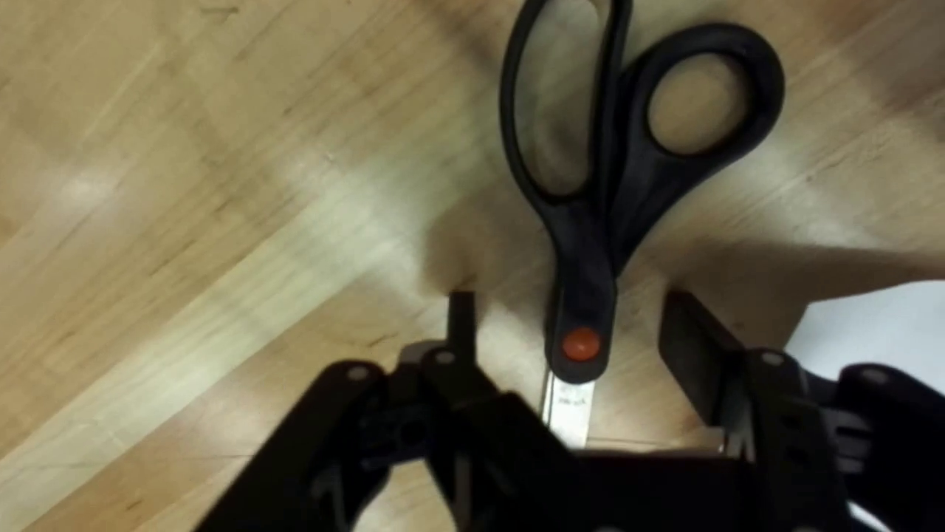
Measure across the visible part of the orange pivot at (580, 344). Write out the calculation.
True size ≈ 1.2 cm
Edges: (561, 344), (600, 344)
Size in the image = 600 - 561 = 39 px
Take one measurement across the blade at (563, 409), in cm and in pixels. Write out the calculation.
True size ≈ 1.6 cm
Edges: (542, 407), (590, 413)
Size in the image = √((590 - 542)² + (413 - 407)²) = 48 px
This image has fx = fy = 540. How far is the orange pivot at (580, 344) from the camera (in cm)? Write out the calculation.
Distance = focal length · true size / size in the image = 540 · 1.2 / 39 = 16.6 cm
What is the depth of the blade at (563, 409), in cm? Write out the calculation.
Distance = focal length · true size / size in the image = 540 · 1.6 / 48 = 18.0 cm
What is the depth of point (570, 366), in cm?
16.5
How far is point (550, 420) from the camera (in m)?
0.178
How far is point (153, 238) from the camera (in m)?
0.179
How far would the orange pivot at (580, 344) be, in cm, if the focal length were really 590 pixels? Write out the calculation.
Distance = focal length · true size / size in the image = 590 · 1.2 / 39 = 18.2 cm
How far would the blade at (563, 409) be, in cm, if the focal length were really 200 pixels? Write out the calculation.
Distance = focal length · true size / size in the image = 200 · 1.6 / 48 = 6.7 cm
